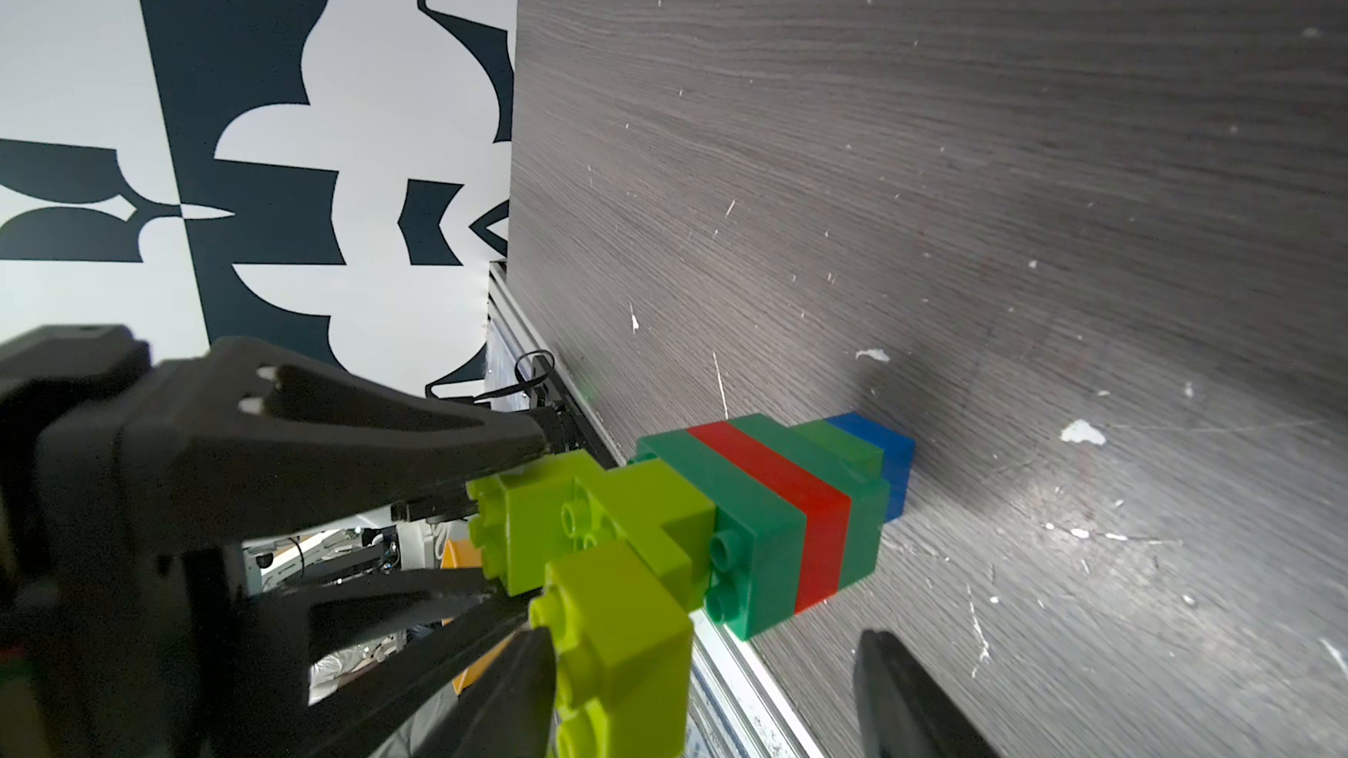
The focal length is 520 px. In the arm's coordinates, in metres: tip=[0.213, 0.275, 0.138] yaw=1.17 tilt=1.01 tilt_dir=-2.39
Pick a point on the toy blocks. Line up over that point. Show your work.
Toy blocks: pixel (769, 527)
Where the gripper would land: (1045, 506)
Gap right in the picture ≈ -0.029 m
Gap up in the picture ≈ 0.004 m
Picture right, in the arm's axes = (cos(yaw), sin(yaw)) = (cos(1.17), sin(1.17)) = (0.390, 0.921)
Picture up, in the arm's axes = (-sin(yaw), cos(yaw)) = (-0.921, 0.390)
Move = gap right × picture right + gap up × picture up = -0.029 × (0.390, 0.921) + 0.004 × (-0.921, 0.390) = (-0.015, -0.025) m
Goal = tip + move = (0.213, 0.275) + (-0.015, -0.025) = (0.198, 0.250) m
Distance to move = √((-0.015)² + (-0.025)²) = 0.029 m
Already lined up (within 0.02 m)? 0.029 ≥ 0.02, so no
